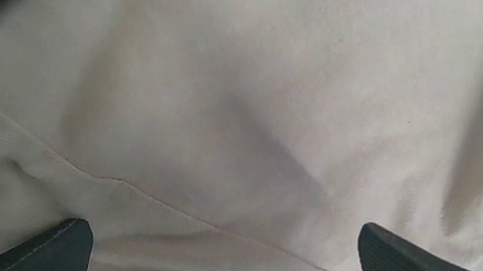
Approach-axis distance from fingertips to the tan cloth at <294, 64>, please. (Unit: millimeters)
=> 40 mm
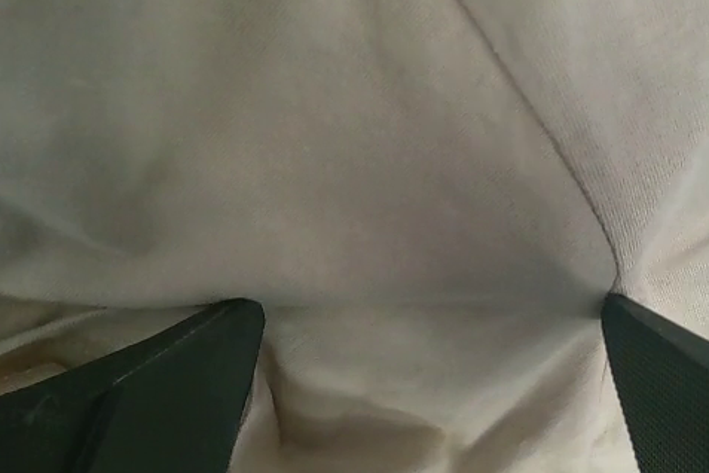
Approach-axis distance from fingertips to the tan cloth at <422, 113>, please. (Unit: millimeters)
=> 17 mm
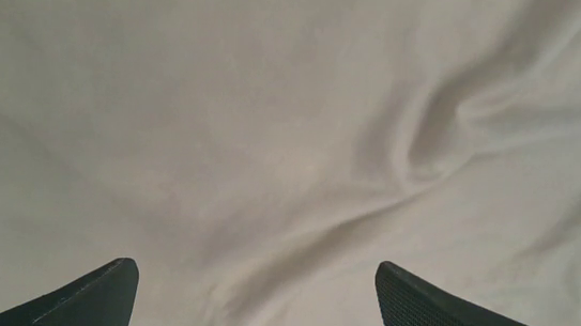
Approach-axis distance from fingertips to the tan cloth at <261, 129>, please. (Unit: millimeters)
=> 94 mm
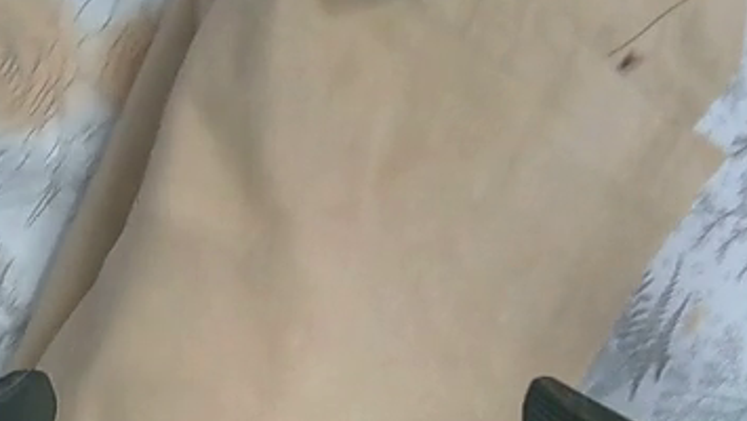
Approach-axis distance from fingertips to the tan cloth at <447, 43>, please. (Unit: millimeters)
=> 132 mm
